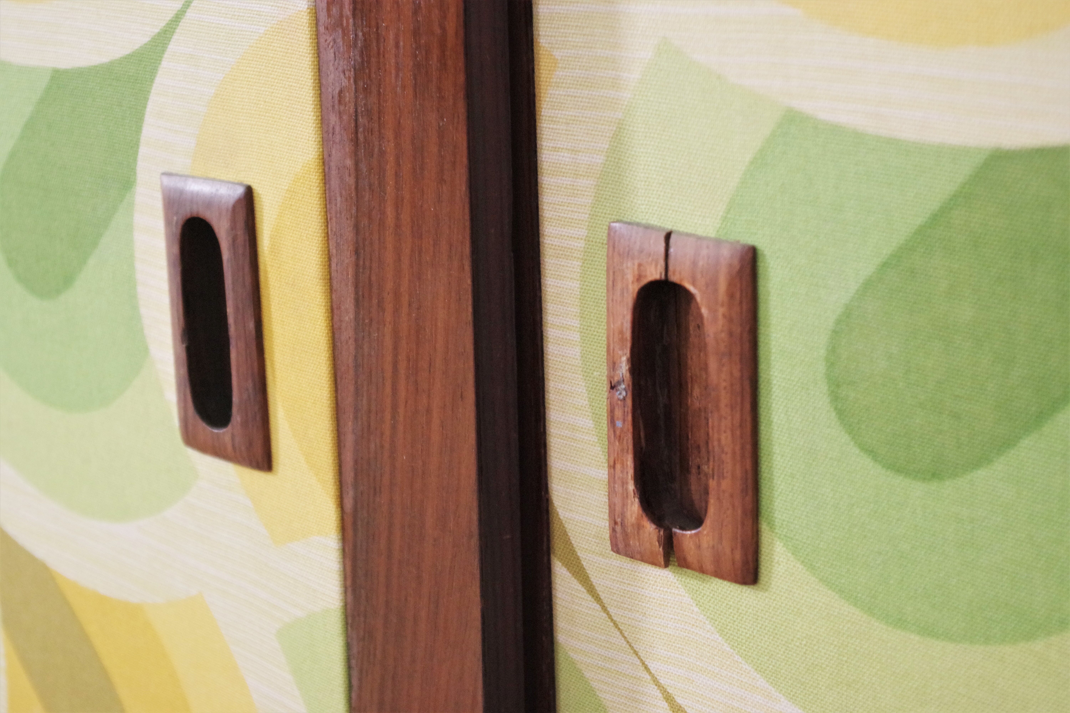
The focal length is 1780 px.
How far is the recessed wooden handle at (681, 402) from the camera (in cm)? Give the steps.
Edge pixels: (681, 232), (681, 568)
Actual size ≈ 7.9 cm
Size in pixels = 568 - 232 = 336 px
Depth = focal length × actual size / size in pixels = 1780 × 7.9 / 336 = 41.9 cm
